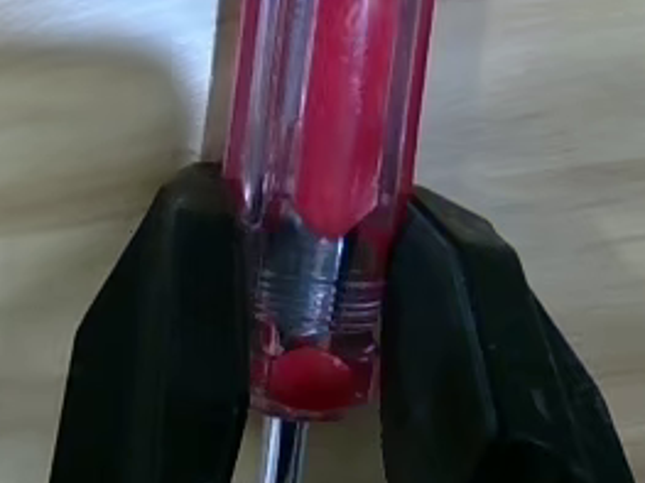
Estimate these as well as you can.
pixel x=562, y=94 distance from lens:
4.8in
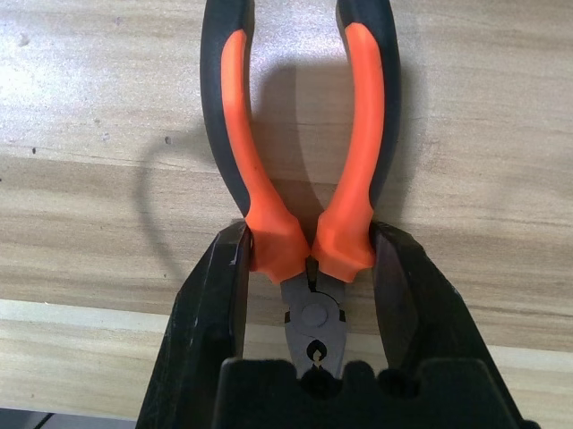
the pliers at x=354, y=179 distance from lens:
4.0in
